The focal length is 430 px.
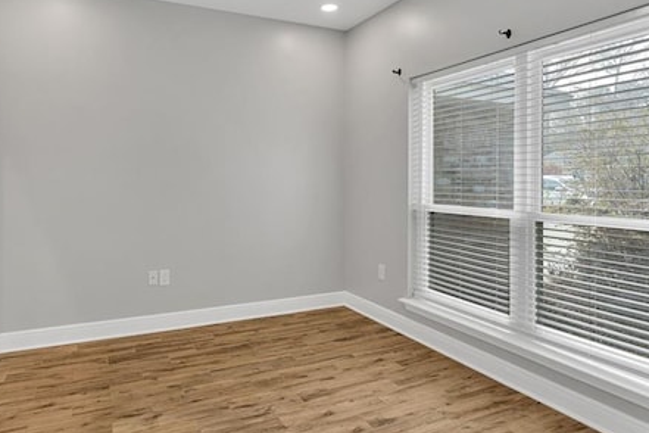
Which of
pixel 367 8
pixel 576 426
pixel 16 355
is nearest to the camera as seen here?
pixel 576 426

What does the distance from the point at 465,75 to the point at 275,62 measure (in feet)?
5.90

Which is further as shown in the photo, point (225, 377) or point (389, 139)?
point (389, 139)

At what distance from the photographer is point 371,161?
4183 mm

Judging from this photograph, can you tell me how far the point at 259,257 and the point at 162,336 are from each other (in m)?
1.12

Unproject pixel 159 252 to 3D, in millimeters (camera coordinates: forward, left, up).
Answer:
(3670, 1451, -312)

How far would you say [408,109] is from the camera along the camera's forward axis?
3.71 m

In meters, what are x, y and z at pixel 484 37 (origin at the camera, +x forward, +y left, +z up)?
(3.01, -1.09, 1.24)

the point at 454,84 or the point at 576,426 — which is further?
the point at 454,84

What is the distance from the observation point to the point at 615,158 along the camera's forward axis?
8.09ft

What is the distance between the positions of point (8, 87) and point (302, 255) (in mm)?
2926

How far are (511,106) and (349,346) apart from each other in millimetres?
2136

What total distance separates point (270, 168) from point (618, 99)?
2.74 meters

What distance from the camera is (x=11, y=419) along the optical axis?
90.5 inches

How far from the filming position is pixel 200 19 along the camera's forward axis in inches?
145

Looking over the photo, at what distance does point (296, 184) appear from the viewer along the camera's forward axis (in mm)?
4331

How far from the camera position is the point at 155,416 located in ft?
7.93

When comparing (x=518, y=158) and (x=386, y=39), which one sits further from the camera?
(x=386, y=39)

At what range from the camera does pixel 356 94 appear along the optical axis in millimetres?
4335

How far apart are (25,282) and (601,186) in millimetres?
3978

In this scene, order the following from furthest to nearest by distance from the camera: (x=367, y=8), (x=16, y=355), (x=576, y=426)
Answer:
(x=367, y=8) → (x=16, y=355) → (x=576, y=426)

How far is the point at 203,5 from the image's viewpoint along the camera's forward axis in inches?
143

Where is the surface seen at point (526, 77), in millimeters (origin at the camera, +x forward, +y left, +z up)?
(2856, -1284, 903)
